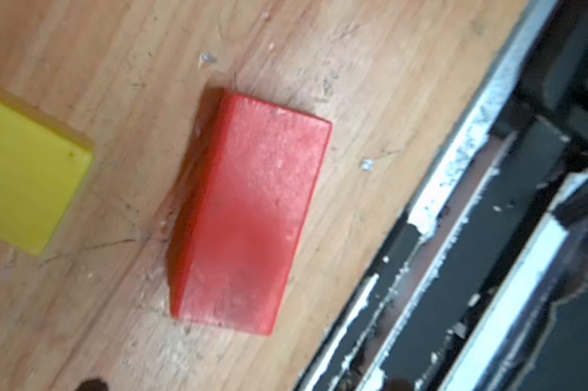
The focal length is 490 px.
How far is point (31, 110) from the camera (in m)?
0.13
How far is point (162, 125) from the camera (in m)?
0.14
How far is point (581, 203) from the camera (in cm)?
14.7
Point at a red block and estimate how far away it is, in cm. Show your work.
Position in the image: (251, 201)
Edge pixels: (214, 324), (278, 107)
Span in pixels = sqrt((278 - 214)^2 + (324 - 107)^2) = 226 px
Real span ≈ 5.8 cm
Distance from the camera = focal length * real span / span in pixels = 490 * 5.8 / 226 = 12.6 cm
